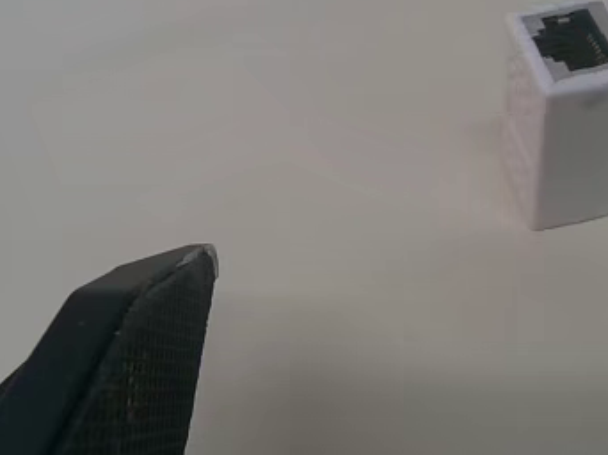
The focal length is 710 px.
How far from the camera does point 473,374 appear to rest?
108mm

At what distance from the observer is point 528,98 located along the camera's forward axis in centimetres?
11.0

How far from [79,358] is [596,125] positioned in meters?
0.082

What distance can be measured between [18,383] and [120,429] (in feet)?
0.033

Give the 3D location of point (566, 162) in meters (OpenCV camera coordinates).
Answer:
(0.044, -0.011, 0.113)

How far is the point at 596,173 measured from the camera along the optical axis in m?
0.115

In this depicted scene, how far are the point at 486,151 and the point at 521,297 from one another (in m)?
0.034

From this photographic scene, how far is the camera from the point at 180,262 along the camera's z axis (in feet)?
0.306

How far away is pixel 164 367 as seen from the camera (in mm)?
83

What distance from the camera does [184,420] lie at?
8.9 centimetres

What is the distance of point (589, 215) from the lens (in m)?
0.123

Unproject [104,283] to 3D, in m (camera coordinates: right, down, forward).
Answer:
(-0.022, 0.006, 0.083)

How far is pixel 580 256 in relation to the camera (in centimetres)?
12.0
